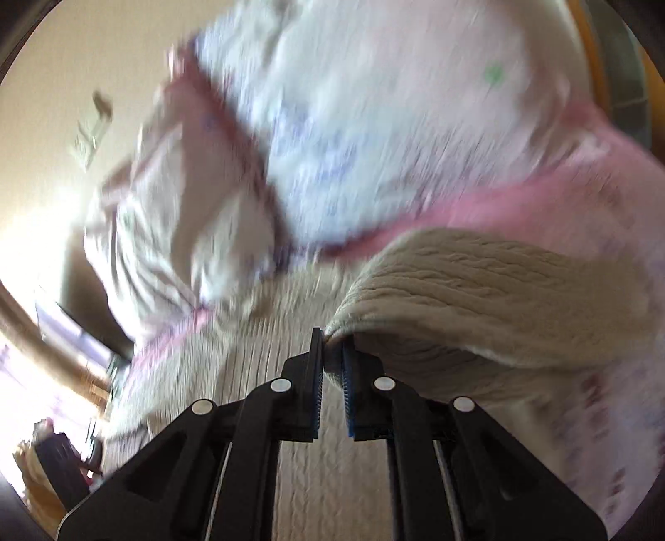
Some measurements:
From where the picture was taken, the surface at column 359, row 263 is about 28 cm away.
From where the picture was taken, the surface at column 210, row 156 is about 28 cm away.
From where the picture was taken, the surface at column 505, row 209 is about 22 cm away.
From where the picture was taken, the surface at column 346, row 185 is about 26 cm away.
From where the picture was taken, the surface at column 438, row 76 is about 17 cm away.
From where the picture was taken, the surface at column 334, row 194 is about 27 cm away.
The camera sees the surface at column 352, row 347 at a depth of 10 cm.
The 3D distance between the surface at column 334, row 194 and the surface at column 359, row 263 comes to 8 cm.
